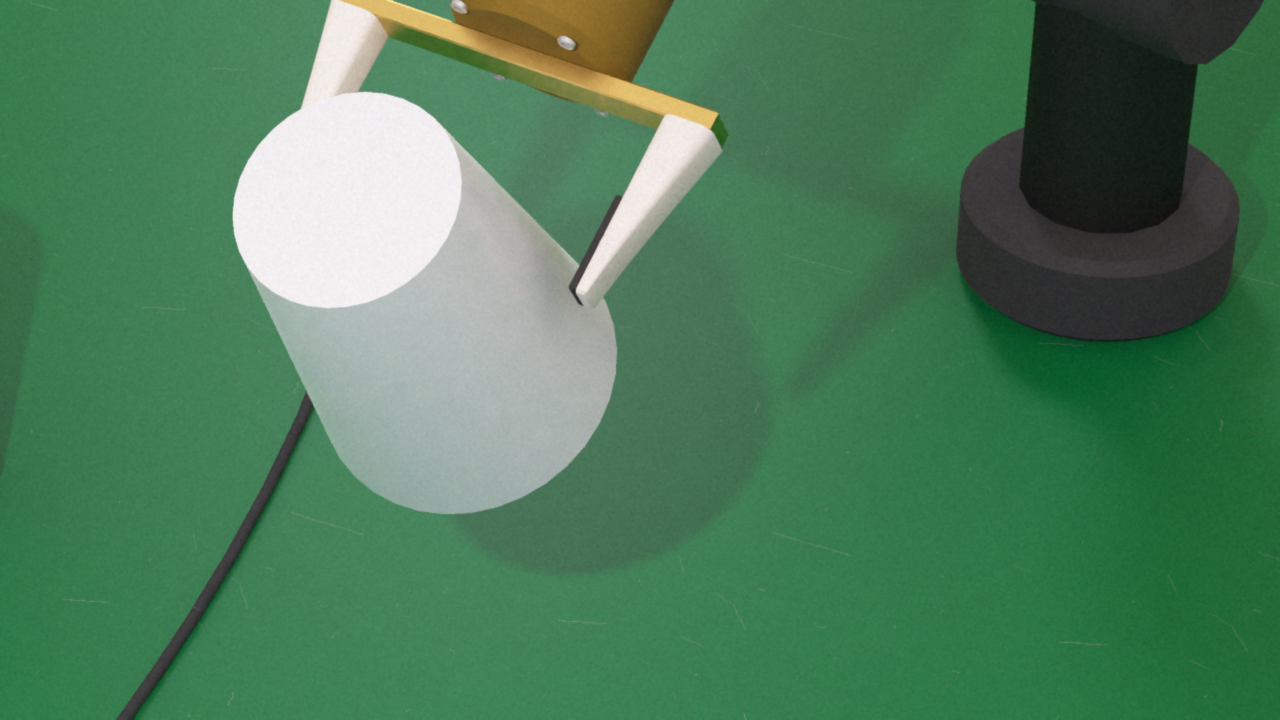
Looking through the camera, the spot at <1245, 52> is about 1.434 meters away.
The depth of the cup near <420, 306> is 0.921 meters.
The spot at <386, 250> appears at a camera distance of 0.917 meters.
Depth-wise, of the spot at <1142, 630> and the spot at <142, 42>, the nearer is the spot at <1142, 630>.
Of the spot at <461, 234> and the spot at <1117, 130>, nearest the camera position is the spot at <461, 234>.
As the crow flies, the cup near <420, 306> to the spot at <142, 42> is 0.540 meters.
